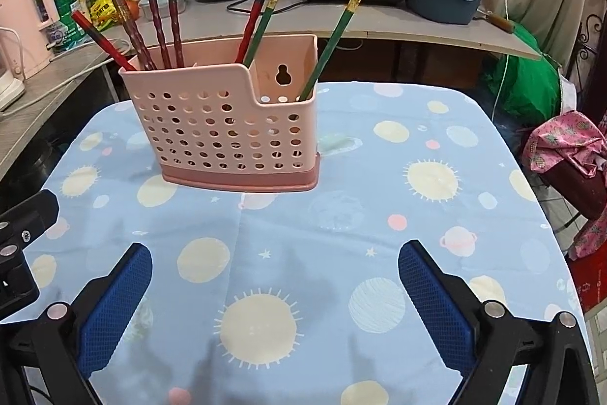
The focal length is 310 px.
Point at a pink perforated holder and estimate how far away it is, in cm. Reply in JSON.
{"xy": [222, 125], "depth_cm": 27.3}
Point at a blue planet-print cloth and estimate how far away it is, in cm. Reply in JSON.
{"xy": [277, 344], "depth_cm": 20.7}
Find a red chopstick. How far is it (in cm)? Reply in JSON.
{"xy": [86, 24], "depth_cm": 20.5}
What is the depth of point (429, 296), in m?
0.082
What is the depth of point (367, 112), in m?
0.408
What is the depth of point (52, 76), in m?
0.515
